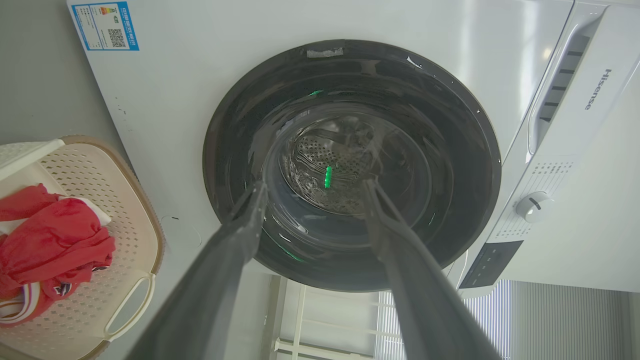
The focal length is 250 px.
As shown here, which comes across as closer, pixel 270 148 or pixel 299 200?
pixel 270 148

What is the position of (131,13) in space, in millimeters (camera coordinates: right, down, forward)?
(-287, -245, 361)

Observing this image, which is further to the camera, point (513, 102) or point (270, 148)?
point (270, 148)

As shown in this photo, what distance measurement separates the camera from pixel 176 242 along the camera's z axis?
0.641 metres

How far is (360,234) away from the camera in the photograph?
534mm

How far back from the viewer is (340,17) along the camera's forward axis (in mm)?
315

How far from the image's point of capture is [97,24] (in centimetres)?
37.9

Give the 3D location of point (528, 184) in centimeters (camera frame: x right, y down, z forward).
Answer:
(35.9, 2.1, 41.1)

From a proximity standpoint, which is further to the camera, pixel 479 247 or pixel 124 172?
pixel 479 247

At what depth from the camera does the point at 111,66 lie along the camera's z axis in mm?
414

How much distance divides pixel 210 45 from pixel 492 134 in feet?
1.398

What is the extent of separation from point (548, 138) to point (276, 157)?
0.448 m

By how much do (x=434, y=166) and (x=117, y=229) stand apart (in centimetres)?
57.0

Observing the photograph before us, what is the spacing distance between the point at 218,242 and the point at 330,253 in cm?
48.0

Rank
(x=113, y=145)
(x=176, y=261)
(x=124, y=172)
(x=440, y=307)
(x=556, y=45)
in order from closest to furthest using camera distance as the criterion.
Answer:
(x=440, y=307)
(x=556, y=45)
(x=124, y=172)
(x=113, y=145)
(x=176, y=261)

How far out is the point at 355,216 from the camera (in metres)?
0.543

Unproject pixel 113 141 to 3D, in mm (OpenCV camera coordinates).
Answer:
(-422, -64, 493)

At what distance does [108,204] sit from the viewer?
1.340 feet

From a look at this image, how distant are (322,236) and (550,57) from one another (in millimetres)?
475

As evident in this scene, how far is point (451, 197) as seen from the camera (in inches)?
16.03

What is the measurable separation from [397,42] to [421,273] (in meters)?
0.328

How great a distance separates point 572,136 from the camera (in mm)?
358

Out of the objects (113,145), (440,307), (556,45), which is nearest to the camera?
(440,307)
